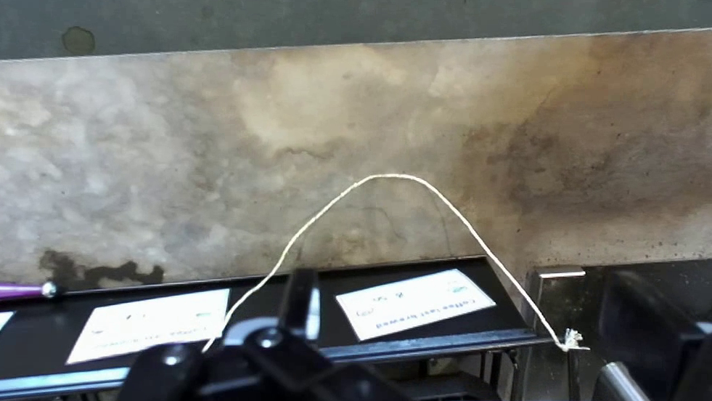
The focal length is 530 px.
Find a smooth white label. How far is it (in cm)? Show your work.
Location: (391, 308)
Edge pixels: (348, 318), (479, 287)
Size in pixels = sqrt((479 - 348)^2 + (318 - 287)^2) = 135 px
True size ≈ 9.4 cm
Depth = focal length * true size / size in pixels = 530 * 9.4 / 135 = 36.9 cm
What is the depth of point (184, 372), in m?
0.090
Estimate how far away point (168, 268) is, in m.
0.392
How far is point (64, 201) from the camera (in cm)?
36.4
